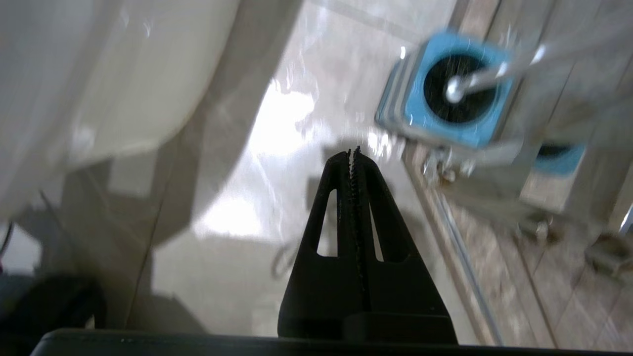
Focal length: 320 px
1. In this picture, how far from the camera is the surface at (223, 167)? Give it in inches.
Its depth is about 19.3 inches.
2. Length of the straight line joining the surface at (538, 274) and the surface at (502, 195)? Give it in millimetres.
Somewhere around 318 millimetres.
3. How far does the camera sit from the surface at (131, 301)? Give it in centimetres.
51.4 centimetres or so.
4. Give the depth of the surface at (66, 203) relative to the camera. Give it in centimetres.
Roughly 49.7 centimetres from the viewpoint.
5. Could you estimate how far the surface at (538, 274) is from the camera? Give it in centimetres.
It's roughly 51.6 centimetres from the lens.
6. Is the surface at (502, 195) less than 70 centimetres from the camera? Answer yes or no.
Yes.
